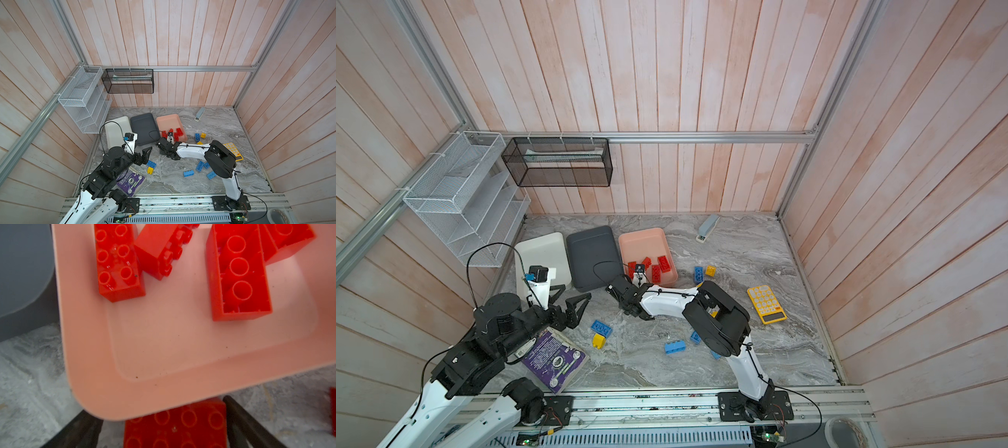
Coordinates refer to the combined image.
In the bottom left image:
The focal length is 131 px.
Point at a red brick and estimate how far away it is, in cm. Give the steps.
Pixel: (177, 426)
Endpoints: (124, 422), (226, 422)
Size in the image = 226 - 124 = 102 px
Real size ≈ 6.3 cm
Depth = focal length * real size / size in the image = 131 * 6.3 / 102 = 8.1 cm
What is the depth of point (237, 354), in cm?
10.1
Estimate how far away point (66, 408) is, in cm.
10.5
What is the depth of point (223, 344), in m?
0.104
